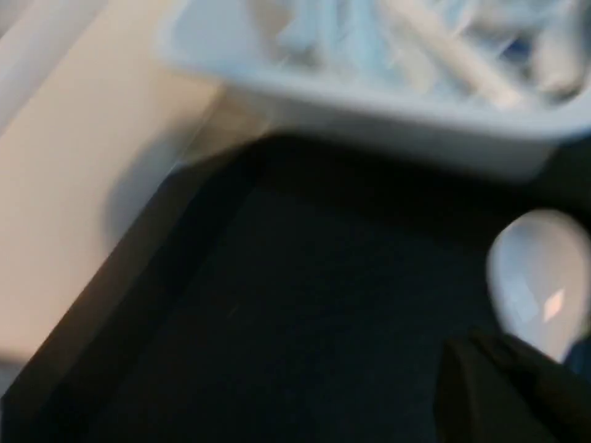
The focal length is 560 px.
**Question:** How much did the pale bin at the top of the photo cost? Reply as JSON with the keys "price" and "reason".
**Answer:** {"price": null, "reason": "The photo doesn't show what the bin cost."}

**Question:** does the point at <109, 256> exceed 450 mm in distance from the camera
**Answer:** No.

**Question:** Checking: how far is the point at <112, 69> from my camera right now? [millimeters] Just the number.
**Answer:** 318

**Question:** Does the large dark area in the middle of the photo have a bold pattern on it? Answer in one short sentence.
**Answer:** No, it looks plain and dark, with no bold pattern visible.

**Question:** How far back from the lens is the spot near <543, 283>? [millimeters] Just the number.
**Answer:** 272

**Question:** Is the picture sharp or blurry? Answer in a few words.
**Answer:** Very blurry and out of focus.

